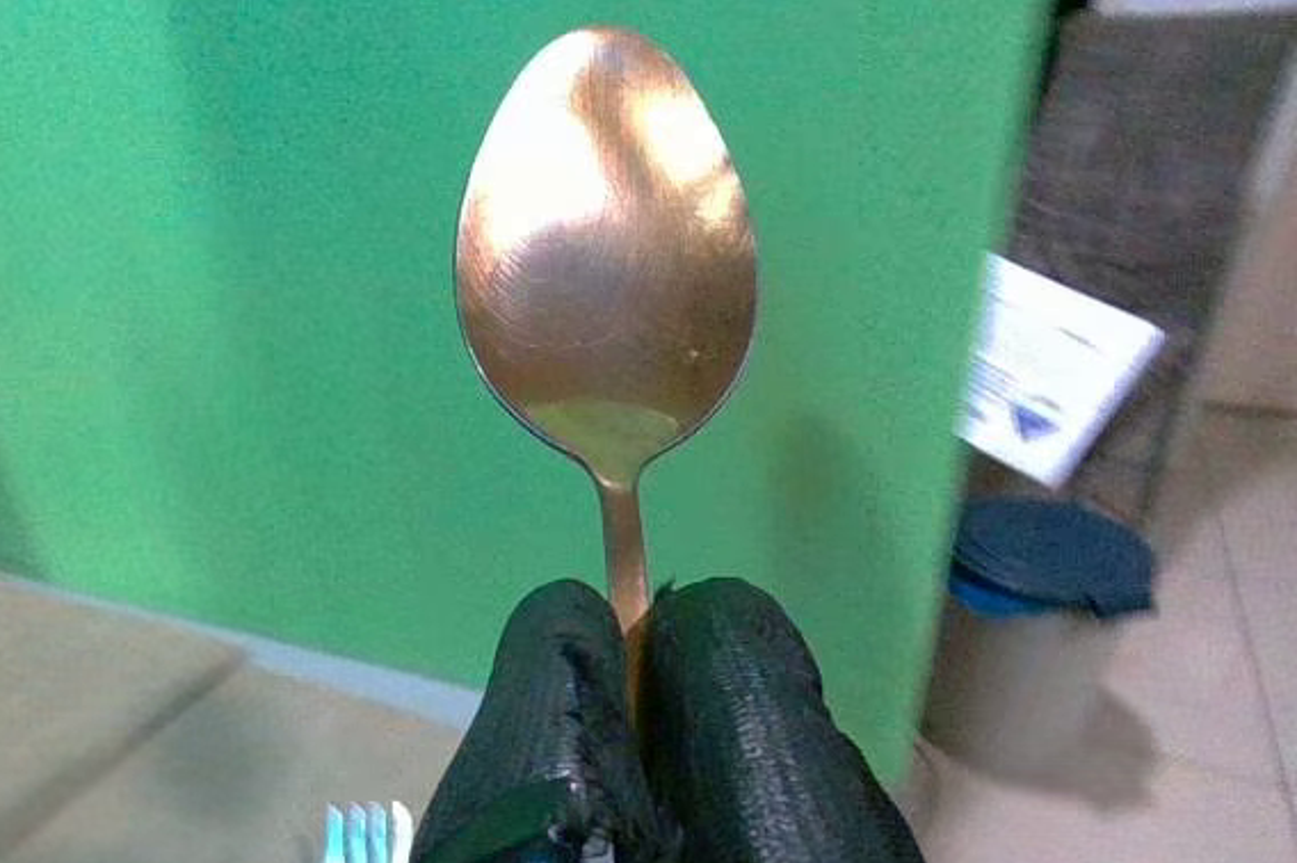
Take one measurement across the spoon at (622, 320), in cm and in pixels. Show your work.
Actual size ≈ 3.8 cm
Edge pixels: (494, 391), (756, 248)
Apparent size = √((756 − 494)² + (391 − 248)²) = 298 px
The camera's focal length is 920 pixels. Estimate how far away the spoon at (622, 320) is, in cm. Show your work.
Depth = focal length × actual size ÷ apparent size = 920 × 3.8 ÷ 298 = 11.7 cm
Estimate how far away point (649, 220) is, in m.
0.117
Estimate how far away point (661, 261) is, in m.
0.116
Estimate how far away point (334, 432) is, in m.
0.289
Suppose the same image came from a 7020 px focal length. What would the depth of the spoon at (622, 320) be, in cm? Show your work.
Depth = focal length × actual size ÷ apparent size = 7020 × 3.8 ÷ 298 = 89.5 cm
